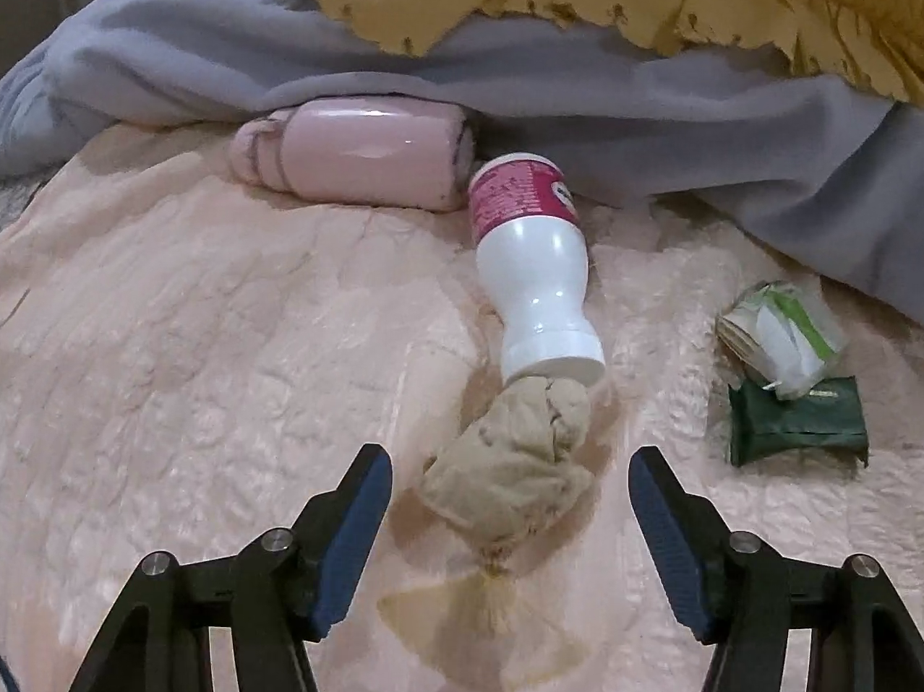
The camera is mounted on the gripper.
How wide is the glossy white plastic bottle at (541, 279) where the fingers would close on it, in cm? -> about 4.6cm
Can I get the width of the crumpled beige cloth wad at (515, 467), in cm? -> about 5.9cm
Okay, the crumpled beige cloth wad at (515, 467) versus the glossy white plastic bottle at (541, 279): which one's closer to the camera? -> the crumpled beige cloth wad
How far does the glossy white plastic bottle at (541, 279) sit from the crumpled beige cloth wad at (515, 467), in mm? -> about 74mm
